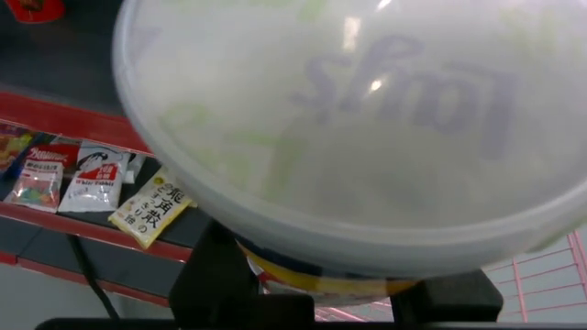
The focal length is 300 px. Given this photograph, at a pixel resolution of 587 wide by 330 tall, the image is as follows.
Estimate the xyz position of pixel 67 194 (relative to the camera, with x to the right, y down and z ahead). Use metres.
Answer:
(-0.539, 0.067, 0.715)

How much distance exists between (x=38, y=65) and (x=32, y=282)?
3.409ft

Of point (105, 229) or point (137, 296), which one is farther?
point (137, 296)

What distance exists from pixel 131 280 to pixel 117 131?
85.1 centimetres

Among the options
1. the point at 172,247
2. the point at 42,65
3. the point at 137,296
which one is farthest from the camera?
the point at 137,296

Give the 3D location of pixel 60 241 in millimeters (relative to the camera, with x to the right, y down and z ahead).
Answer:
(-828, 266, 1064)

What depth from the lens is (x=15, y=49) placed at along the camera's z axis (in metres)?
0.387

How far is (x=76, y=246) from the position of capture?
1053mm

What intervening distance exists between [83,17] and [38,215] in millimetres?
513

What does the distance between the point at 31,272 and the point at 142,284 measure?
1.394 ft

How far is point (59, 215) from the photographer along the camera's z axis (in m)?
0.704

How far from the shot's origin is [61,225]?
2.329ft

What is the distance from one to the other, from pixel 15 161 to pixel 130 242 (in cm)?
38.4

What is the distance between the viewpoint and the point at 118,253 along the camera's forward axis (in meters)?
1.048

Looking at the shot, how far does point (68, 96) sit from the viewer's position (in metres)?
0.342

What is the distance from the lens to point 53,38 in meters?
0.409

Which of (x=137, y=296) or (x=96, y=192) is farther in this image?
(x=137, y=296)

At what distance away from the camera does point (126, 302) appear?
103.3 cm

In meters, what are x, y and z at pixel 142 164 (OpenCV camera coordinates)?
(-0.396, -0.005, 0.790)

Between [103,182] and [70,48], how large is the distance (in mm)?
411

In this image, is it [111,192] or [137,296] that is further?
[137,296]

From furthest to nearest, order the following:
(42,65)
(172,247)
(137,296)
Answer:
(137,296) → (172,247) → (42,65)

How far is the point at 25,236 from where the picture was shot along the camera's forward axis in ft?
3.512
